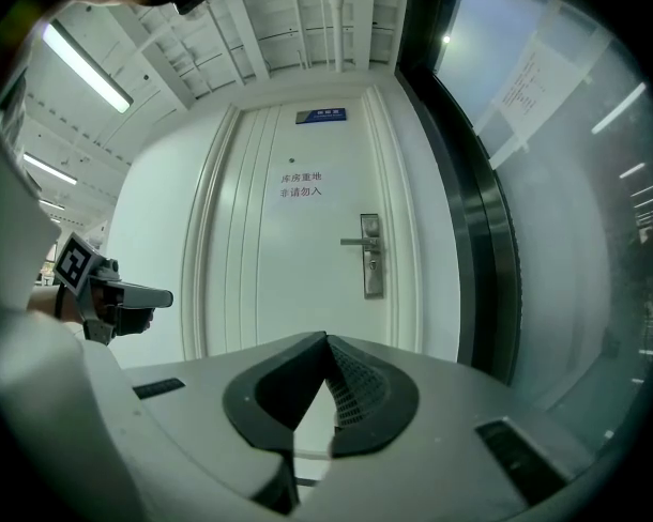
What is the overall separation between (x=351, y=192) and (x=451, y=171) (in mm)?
469

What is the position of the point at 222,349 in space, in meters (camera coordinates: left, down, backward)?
(0.470, 0.400, -0.611)

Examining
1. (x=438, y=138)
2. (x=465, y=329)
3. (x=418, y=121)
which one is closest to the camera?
(x=465, y=329)

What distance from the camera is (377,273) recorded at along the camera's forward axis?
1.968 feet

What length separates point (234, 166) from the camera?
747 millimetres

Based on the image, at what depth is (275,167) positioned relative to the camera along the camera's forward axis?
2.357 ft

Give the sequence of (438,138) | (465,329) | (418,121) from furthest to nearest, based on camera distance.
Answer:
(418,121) → (438,138) → (465,329)

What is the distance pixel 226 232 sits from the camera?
0.688 meters

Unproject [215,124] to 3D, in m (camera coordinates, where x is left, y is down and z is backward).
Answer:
(0.783, -0.940, -0.782)

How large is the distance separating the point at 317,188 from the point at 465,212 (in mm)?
635

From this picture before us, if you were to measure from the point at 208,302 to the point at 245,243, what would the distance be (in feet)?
1.088

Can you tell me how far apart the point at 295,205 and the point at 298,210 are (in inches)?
0.95

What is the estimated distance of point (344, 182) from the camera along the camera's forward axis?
67.5cm

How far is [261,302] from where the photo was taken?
0.627m

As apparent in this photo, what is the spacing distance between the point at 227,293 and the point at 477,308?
3.306ft

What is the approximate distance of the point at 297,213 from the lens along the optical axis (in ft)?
2.199

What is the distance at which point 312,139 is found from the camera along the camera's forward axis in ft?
2.392

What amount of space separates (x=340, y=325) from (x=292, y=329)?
18.7cm

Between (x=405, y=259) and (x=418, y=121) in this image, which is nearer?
(x=405, y=259)

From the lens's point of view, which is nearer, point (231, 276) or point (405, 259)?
point (405, 259)

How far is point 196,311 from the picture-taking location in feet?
2.022

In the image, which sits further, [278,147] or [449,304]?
[278,147]

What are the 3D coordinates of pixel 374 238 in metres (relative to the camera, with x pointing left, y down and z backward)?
(-0.189, -0.091, -0.619)
